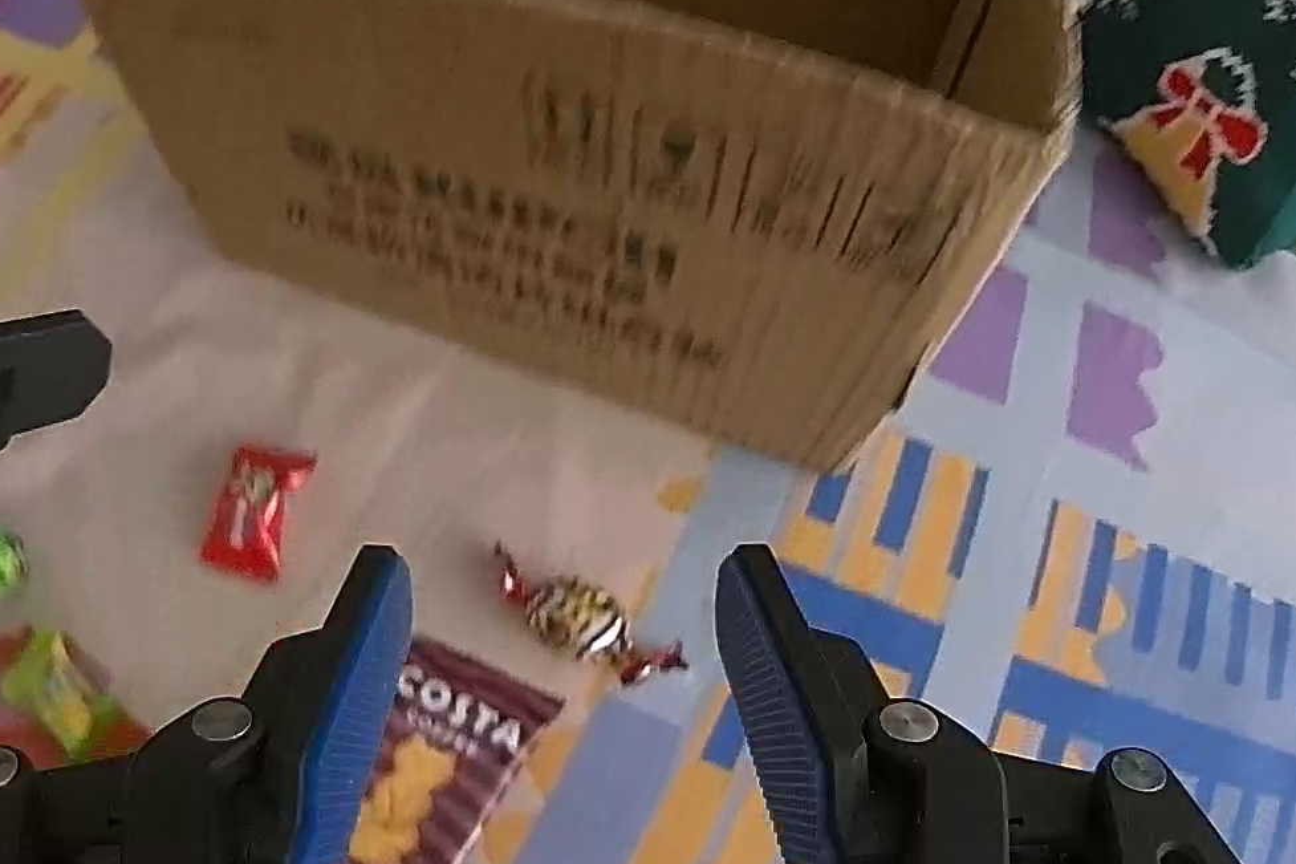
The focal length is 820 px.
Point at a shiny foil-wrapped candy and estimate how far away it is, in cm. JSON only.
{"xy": [569, 613], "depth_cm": 20.5}
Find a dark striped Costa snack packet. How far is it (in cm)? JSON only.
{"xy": [459, 733], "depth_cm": 19.3}
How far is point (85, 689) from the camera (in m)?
0.199
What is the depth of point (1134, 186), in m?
0.293
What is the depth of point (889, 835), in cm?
6.2
